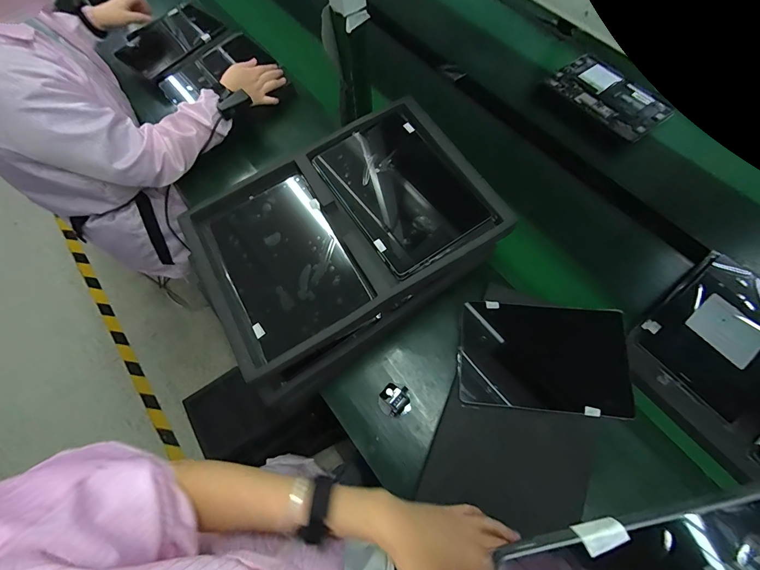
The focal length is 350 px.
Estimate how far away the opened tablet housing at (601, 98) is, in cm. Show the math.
Edge pixels: (556, 71), (651, 129)
Physical size: about 27.3 cm
Apparent size = sqrt((651 - 556)^2 + (129 - 71)^2) = 111 px
Distance from the camera = focal length * physical size / apparent size = 350 * 27.3 / 111 = 86.1 cm
